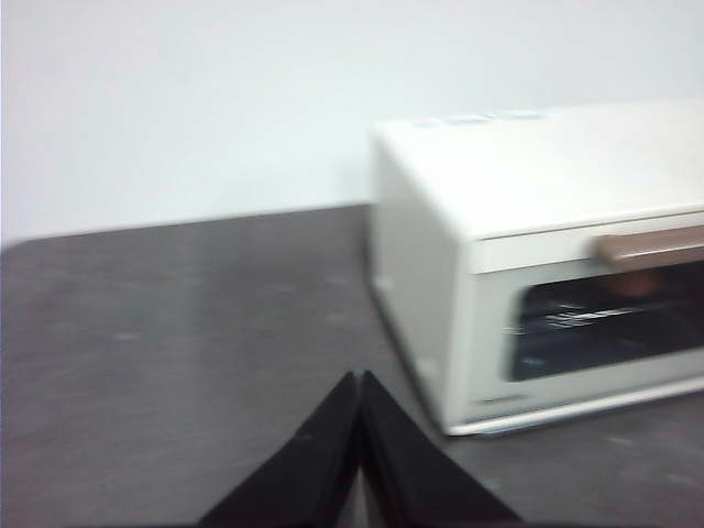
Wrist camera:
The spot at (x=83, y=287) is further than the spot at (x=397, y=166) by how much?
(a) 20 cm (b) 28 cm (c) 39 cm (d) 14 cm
a
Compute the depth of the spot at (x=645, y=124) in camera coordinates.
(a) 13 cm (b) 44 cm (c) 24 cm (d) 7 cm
b
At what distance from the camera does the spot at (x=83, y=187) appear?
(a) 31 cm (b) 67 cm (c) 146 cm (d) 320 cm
b
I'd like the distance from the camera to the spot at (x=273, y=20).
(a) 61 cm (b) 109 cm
a
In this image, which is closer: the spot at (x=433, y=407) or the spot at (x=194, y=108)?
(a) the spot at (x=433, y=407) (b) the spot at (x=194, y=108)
a
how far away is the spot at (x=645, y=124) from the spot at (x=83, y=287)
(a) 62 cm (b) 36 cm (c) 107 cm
a
